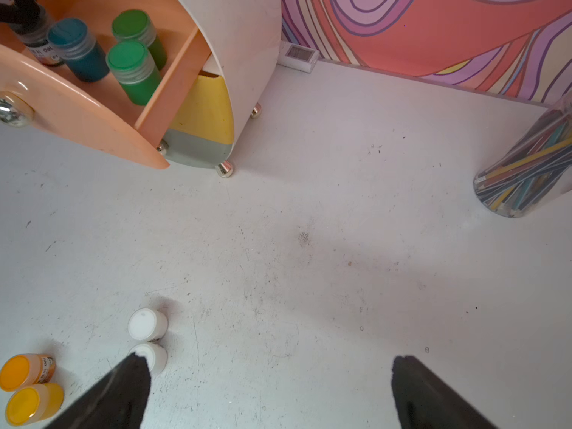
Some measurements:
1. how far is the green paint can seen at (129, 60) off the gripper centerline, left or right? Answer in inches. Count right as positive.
-4.7
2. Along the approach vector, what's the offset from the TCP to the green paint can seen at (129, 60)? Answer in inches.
7.0
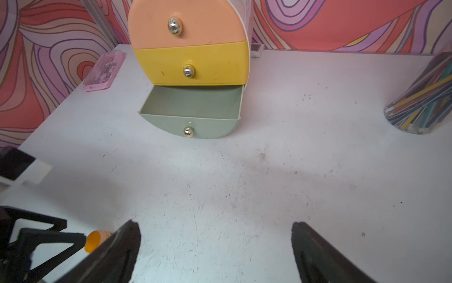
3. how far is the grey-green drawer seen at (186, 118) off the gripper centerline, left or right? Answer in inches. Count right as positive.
-2.7
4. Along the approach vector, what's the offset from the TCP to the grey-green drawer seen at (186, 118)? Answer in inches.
9.7
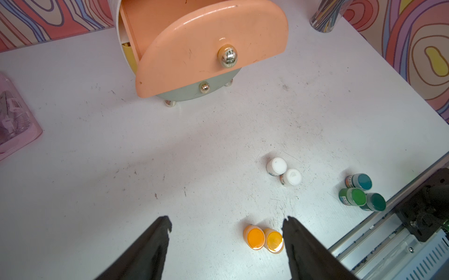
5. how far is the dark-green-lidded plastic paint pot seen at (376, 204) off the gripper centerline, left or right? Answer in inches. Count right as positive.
+11.8
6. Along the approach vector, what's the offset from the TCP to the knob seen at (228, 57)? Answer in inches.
5.0
